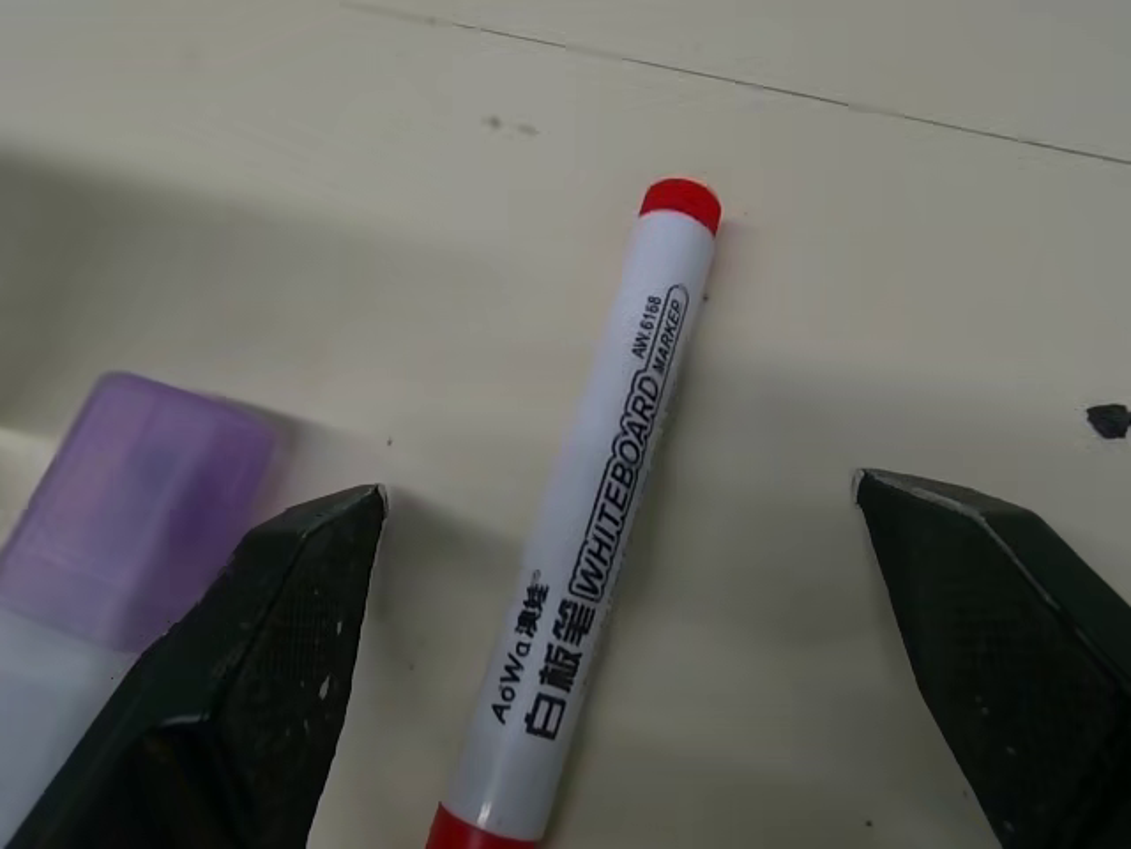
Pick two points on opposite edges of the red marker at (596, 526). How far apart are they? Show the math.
Physical span ≈ 1.3 cm
Opposite edges: (541, 508), (628, 537)
Span in the image = sqrt((628 - 541)^2 + (537 - 508)^2) = 92 px
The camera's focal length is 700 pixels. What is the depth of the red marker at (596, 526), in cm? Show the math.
Depth = focal length * physical span / span in the image = 700 * 1.3 / 92 = 9.9 cm
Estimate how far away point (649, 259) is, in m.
0.109
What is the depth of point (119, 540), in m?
0.090
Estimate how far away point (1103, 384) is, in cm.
11.7
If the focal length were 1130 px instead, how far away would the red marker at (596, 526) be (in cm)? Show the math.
Depth = focal length * physical span / span in the image = 1130 * 1.3 / 92 = 16.0 cm
